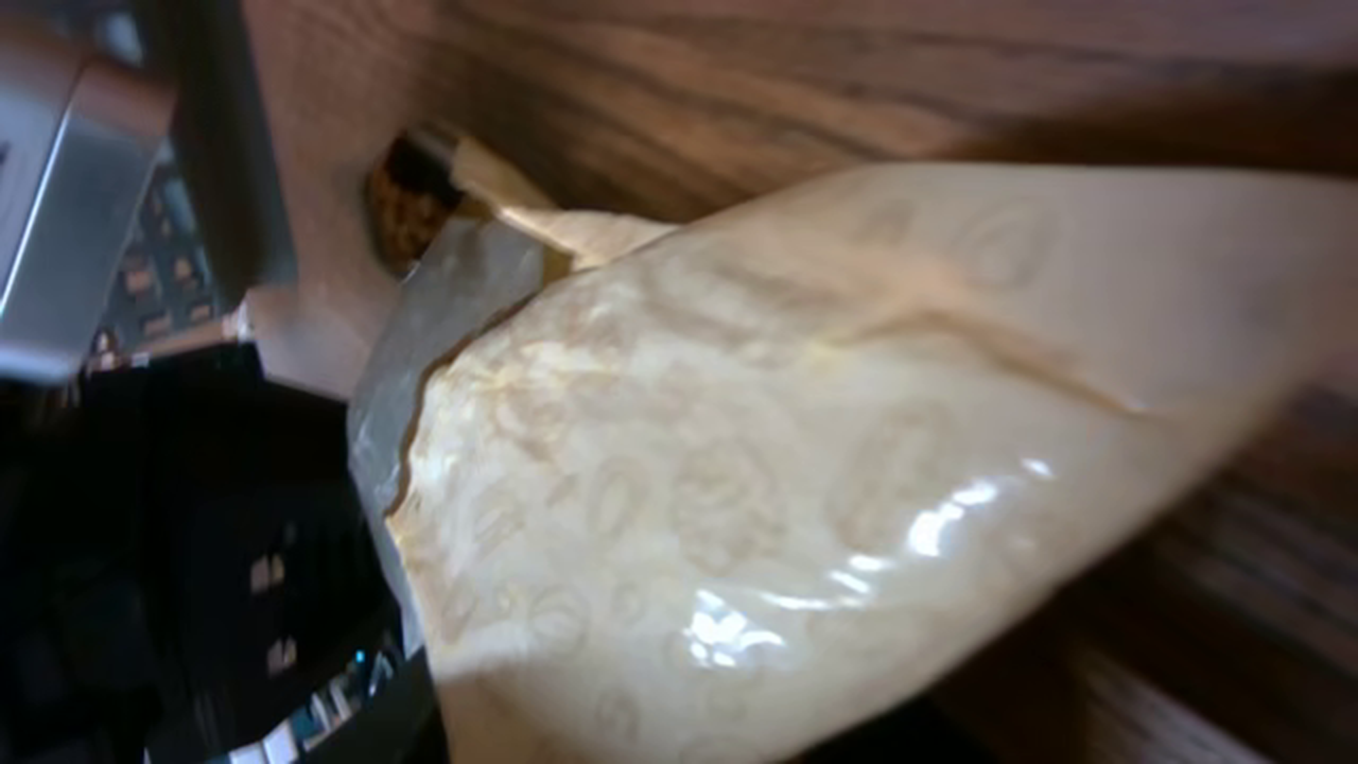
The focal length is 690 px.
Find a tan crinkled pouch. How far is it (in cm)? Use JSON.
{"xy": [790, 446], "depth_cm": 7.7}
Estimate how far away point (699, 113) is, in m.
0.111
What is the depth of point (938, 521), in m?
0.068
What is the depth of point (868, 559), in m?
0.069
